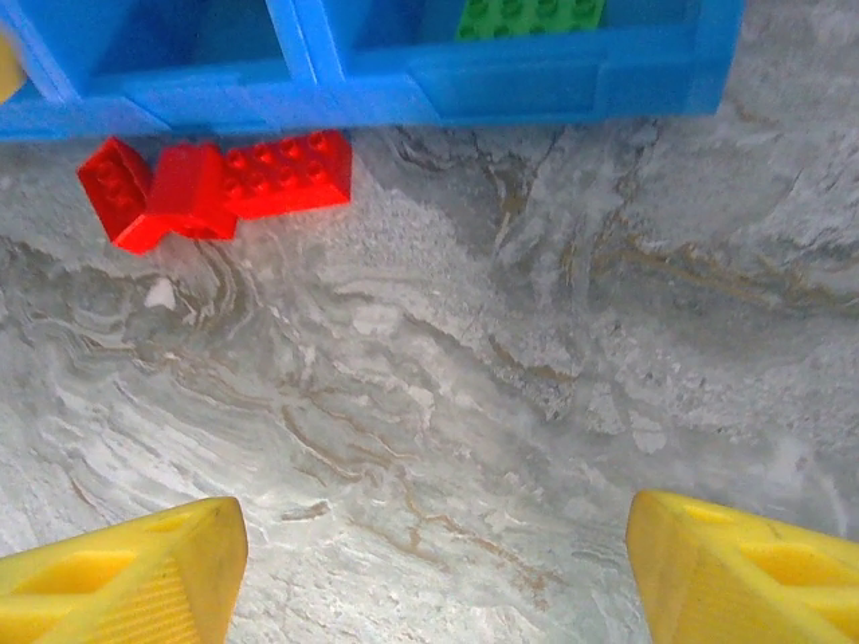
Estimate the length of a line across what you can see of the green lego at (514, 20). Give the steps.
Real size ≈ 6.2 cm
Edge pixels: (461, 20), (599, 20)
Size in the image = 599 - 461 = 138 px
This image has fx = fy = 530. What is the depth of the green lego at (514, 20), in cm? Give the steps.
Distance = focal length * real size / size in the image = 530 * 6.2 / 138 = 23.8 cm
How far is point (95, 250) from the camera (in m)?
0.315
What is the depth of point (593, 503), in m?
0.197
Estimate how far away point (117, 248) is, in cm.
30.9
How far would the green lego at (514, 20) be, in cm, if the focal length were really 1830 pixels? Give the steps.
Distance = focal length * real size / size in the image = 1830 * 6.2 / 138 = 82.2 cm
